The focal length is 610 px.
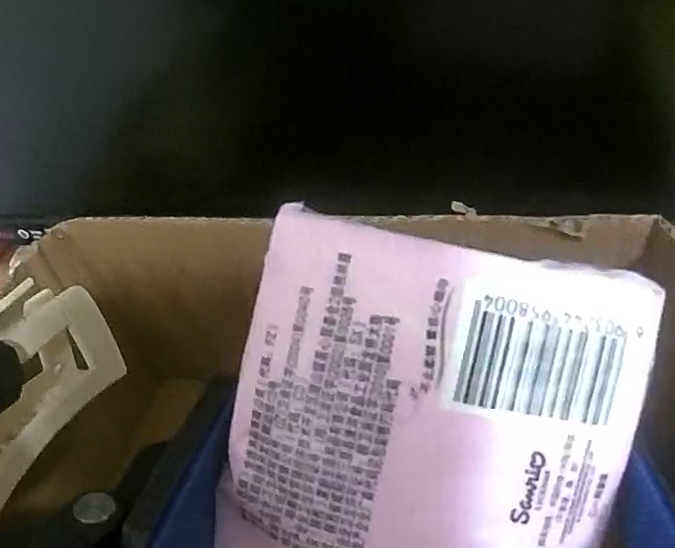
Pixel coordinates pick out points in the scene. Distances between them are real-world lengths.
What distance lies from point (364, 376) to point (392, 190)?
0.301ft

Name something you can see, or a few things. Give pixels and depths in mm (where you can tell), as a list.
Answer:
- pink tissue pack (420, 460): 86 mm
- clip (26, 401)

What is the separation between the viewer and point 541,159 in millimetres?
149

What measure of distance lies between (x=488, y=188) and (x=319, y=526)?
10.7 cm

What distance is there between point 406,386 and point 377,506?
19mm

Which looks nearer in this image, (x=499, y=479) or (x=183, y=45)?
(x=499, y=479)

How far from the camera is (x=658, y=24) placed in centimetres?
11.1

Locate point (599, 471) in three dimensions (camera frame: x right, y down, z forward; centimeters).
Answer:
(3.9, 3.1, 8.2)

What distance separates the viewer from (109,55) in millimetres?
164

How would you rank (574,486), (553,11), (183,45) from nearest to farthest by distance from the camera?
(574,486) → (553,11) → (183,45)

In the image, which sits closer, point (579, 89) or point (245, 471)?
point (245, 471)

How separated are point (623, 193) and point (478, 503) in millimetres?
104

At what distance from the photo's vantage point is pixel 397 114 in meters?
0.15

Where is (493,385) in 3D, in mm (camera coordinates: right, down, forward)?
(22, 17, 86)

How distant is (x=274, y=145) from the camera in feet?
0.57

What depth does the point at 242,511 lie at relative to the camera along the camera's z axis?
0.09 m

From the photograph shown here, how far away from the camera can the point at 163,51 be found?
0.16 meters

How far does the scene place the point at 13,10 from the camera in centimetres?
15.9
